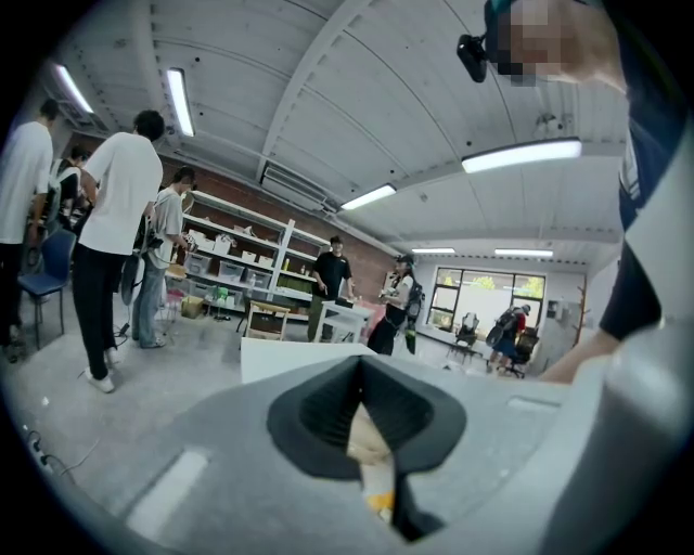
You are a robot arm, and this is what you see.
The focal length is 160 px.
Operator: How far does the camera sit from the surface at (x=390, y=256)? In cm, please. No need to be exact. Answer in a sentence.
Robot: The range from the camera to the surface at (x=390, y=256) is 544 cm.
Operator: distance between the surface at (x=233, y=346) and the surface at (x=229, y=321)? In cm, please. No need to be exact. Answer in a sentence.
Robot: The distance separating the surface at (x=233, y=346) and the surface at (x=229, y=321) is roughly 84 cm.
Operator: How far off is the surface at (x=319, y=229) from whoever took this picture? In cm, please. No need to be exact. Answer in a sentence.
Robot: The camera is separated from the surface at (x=319, y=229) by 388 cm.
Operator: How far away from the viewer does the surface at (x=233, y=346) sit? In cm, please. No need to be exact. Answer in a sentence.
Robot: The range from the camera to the surface at (x=233, y=346) is 169 cm.
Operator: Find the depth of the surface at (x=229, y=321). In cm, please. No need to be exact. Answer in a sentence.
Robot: The surface at (x=229, y=321) has a depth from the camera of 230 cm.
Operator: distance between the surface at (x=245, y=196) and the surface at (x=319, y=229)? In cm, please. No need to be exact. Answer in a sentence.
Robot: The segment joining the surface at (x=245, y=196) and the surface at (x=319, y=229) has a length of 182 cm.
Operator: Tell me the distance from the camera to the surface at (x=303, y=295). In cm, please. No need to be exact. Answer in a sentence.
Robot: Looking through the camera, the surface at (x=303, y=295) is about 319 cm away.
